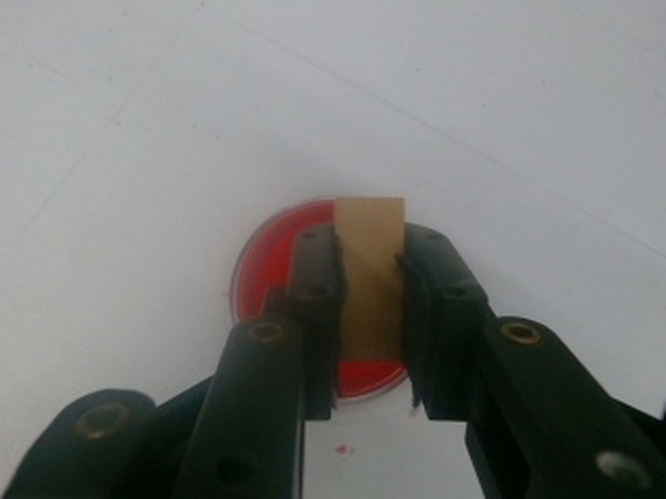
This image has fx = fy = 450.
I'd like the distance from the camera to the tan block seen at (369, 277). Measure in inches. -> 3.7 in
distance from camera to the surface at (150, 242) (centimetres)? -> 18.4 cm
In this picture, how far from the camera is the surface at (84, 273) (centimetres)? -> 17.9 cm
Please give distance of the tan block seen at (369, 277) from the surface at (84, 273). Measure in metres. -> 0.136 m
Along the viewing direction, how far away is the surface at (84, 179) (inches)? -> 7.4 in
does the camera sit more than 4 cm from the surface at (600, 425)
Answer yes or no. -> yes
